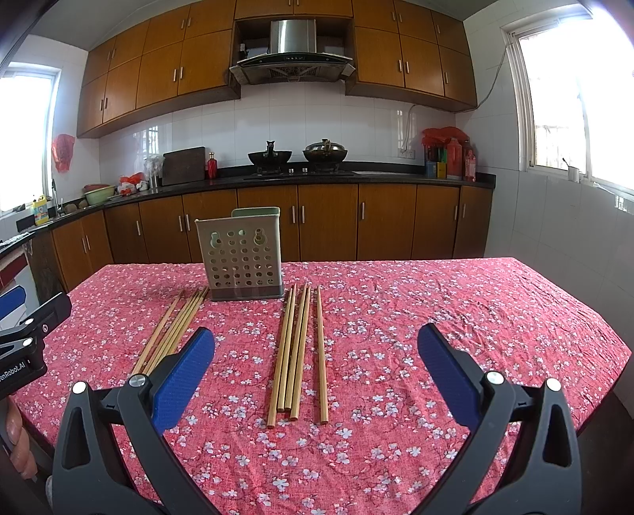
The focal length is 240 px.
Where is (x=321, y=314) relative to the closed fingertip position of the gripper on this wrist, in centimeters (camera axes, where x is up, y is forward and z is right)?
(-4.9, 23.0, 0.6)

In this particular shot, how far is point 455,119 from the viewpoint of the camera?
1.87 meters

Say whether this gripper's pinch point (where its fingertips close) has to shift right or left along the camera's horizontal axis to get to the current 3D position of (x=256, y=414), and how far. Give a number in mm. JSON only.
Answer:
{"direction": "left", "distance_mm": 60}

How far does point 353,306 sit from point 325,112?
192.7cm

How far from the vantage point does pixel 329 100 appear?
69.67 inches

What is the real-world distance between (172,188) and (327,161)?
1124mm

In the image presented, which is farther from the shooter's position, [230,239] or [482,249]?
[482,249]

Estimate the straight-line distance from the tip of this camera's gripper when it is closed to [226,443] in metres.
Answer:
0.16

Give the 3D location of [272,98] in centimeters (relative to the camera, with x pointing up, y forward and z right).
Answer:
(133.3, 172.3, -37.1)

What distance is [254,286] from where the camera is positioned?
40.0cm

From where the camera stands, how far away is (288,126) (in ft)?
5.99

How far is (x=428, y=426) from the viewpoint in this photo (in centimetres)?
17.4

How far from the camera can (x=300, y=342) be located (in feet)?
0.98

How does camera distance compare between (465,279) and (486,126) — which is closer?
(465,279)

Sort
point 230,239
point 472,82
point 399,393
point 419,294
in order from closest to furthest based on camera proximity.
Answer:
point 399,393
point 230,239
point 419,294
point 472,82

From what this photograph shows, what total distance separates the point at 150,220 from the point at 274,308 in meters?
1.54

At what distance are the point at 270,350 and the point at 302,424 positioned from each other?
0.12 metres

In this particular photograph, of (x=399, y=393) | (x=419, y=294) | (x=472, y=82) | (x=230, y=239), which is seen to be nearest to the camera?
(x=399, y=393)

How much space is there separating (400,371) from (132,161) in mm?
2629

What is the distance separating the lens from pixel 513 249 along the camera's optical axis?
1.40 metres

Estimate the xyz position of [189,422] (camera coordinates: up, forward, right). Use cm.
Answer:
(-16.3, 17.6, -12.5)

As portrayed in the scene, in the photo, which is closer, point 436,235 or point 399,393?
point 399,393

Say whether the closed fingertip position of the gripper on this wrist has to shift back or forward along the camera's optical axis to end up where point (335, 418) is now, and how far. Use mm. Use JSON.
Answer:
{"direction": "forward", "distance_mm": 67}

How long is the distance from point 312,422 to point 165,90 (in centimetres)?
211.8

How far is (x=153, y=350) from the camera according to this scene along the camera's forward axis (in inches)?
10.47

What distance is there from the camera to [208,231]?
349mm

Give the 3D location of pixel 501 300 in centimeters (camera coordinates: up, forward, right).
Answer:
(-8.4, 37.5, 36.3)
